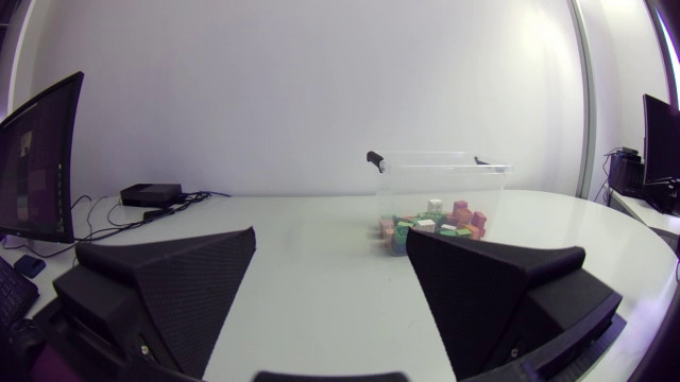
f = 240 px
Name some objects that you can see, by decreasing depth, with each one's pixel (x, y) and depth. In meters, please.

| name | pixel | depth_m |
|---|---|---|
| colored toy block | [400, 231] | 0.413 |
| colored toy block | [478, 219] | 0.412 |
| colored toy block | [427, 225] | 0.411 |
| colored toy block | [463, 215] | 0.408 |
| colored toy block | [435, 206] | 0.399 |
| clear plastic bin | [443, 193] | 0.390 |

